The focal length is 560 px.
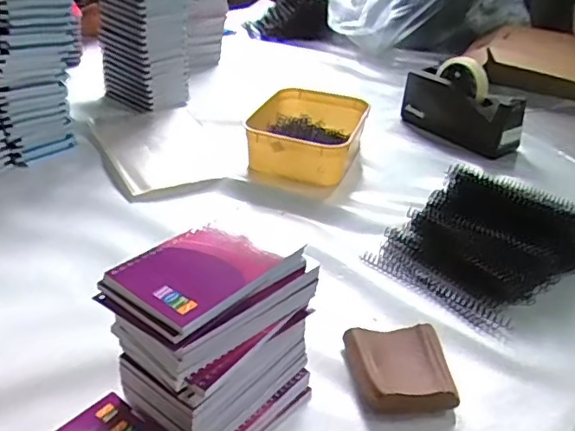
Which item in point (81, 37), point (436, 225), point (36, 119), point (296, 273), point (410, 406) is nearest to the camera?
point (296, 273)

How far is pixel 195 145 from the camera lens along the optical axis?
2.911 feet

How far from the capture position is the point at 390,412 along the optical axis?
460 millimetres

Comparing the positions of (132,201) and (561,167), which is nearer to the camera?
(132,201)

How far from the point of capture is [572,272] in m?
0.660

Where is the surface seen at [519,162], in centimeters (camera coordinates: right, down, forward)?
(39.1, -9.0, 93.7)

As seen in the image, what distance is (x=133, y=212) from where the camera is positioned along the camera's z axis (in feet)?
2.333

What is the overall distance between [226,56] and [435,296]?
1.248m

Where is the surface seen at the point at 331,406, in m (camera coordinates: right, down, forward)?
(0.037, 0.163, 0.475)

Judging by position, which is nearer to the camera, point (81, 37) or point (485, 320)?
point (485, 320)

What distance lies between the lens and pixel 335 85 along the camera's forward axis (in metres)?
1.458

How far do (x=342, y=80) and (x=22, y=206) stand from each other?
915 millimetres

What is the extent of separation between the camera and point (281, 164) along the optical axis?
0.814 meters

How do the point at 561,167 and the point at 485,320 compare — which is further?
the point at 561,167

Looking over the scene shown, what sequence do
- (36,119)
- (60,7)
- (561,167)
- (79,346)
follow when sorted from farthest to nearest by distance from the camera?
(561,167), (36,119), (60,7), (79,346)

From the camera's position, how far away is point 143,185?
0.750m

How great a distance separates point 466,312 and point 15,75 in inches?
25.39

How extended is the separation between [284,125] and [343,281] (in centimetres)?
39.8

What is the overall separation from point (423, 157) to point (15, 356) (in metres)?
0.647

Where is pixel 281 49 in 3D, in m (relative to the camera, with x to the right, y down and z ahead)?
(-0.015, -0.447, 1.498)

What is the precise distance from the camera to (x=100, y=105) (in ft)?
3.528

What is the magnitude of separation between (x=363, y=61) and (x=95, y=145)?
76.6 centimetres

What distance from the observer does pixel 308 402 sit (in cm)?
47.2
